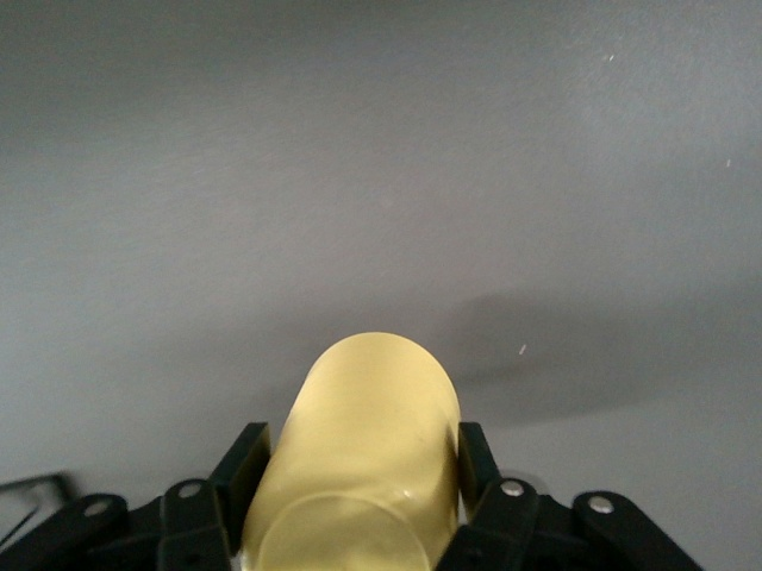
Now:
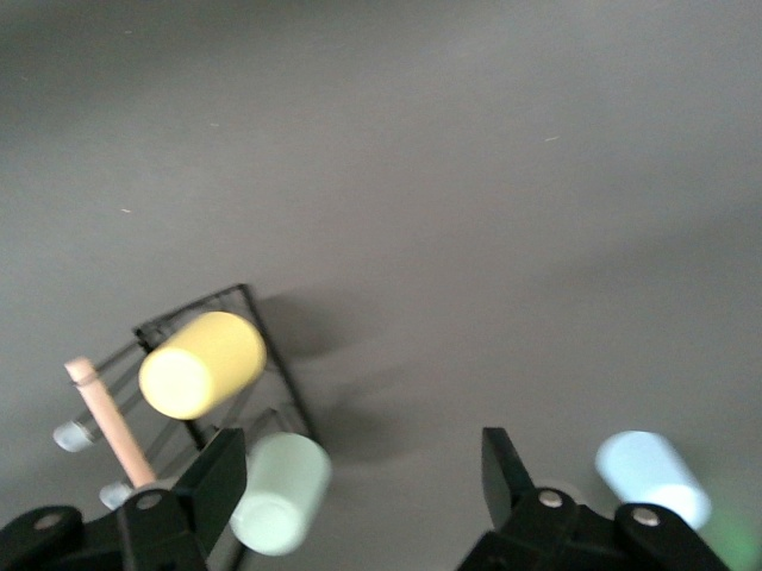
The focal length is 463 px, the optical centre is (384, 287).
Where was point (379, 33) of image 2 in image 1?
[258, 160]
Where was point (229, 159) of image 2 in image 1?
[45, 311]
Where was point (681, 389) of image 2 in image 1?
out of view
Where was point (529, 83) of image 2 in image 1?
[492, 262]
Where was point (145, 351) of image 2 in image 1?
out of view
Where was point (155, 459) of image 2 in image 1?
out of view
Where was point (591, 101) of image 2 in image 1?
[595, 302]
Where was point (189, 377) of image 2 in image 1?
out of view
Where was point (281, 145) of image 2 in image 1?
[115, 302]
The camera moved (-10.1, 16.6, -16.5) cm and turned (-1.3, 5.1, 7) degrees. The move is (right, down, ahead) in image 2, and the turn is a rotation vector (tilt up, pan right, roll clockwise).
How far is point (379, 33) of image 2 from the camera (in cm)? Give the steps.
Match in image 1: (258, 160)
Lens distortion: small
Corrected for the turn = (258, 160) rotated by (1.3, -5.1, -7) degrees = (196, 164)
Disparity in x = 196 - 379 = -183 px
Pixels from centre = 196 - 384 = -188 px
Depth = (focal length * move right - pixels from centre * move ahead) / disparity = (463 * (-10.1) - (-188) * (-16.5)) / (-183) = (-4676.3 - 3102) / (-183) = -7778.3 / (-183) = 42.5 cm
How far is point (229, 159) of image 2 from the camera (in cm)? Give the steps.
Match in image 1: (45, 311)
Lens distortion: small
Corrected for the turn = (45, 311) rotated by (1.3, -5.1, -7) degrees = (-17, 349)
Disparity in x = -17 - 229 = -246 px
Pixels from centre = -17 - 384 = -401 px
Depth = (focal length * move right - pixels from centre * move ahead) / disparity = (463 * (-10.1) - (-401) * (-16.5)) / (-246) = (-4676.3 - 6616.5) / (-246) = -11292.8 / (-246) = 45.9 cm
